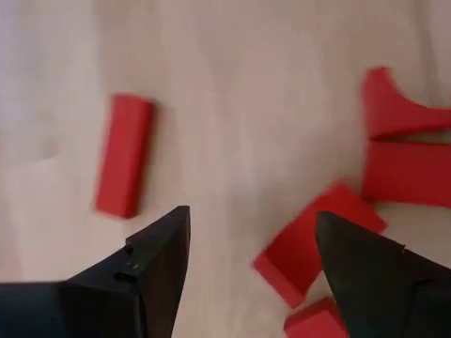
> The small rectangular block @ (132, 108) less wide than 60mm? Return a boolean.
True
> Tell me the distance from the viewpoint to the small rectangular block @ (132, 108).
Approximately 181mm
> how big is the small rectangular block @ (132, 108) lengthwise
Approximately 74mm
